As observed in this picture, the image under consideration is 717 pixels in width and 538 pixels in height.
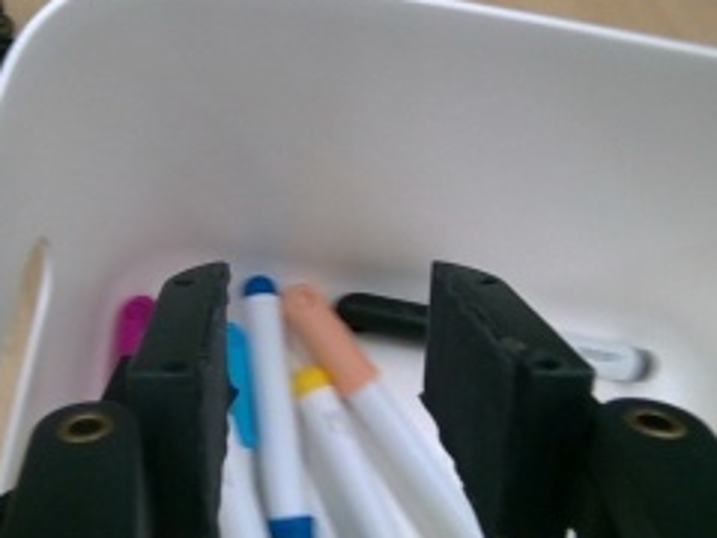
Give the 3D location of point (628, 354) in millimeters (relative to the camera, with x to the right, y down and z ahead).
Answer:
(110, 35, 285)

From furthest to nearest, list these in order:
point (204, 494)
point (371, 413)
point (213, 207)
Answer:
point (371, 413) → point (213, 207) → point (204, 494)

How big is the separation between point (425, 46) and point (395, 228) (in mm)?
87

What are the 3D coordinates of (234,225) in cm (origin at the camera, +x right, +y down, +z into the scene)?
(-4.5, -1.6, 23.1)

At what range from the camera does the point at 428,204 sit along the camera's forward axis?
22.0cm

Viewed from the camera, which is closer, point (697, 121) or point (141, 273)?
point (697, 121)

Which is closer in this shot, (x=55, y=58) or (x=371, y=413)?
(x=55, y=58)

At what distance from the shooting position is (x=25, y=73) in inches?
4.60

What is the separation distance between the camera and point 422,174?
0.205 m

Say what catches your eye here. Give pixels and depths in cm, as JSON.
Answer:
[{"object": "bin", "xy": [539, 103], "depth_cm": 17.5}]

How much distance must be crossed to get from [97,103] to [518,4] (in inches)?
11.51

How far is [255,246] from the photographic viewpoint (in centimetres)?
24.4

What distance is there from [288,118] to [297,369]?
0.104 meters

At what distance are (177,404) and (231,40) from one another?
0.350 feet

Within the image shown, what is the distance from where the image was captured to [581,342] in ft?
0.919

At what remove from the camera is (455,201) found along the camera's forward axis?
0.219 m

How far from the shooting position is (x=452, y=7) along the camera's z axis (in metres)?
0.146

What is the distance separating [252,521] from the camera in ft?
0.666
